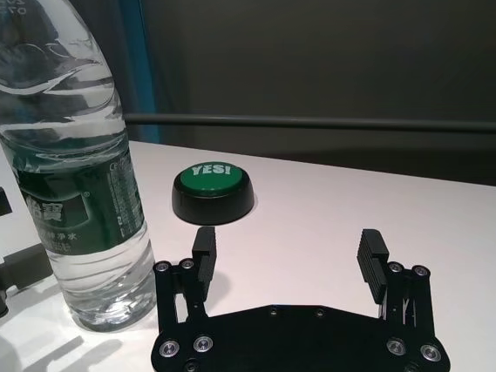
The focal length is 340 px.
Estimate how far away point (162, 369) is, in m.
0.10
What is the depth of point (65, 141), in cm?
16.6
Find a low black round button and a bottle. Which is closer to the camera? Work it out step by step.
Low black round button: pixel (212, 192), depth ≈ 33.2 cm
Bottle: pixel (52, 102), depth ≈ 15.7 cm
Compare the depths: 15.7 < 33.2
Answer: bottle
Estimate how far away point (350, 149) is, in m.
0.98
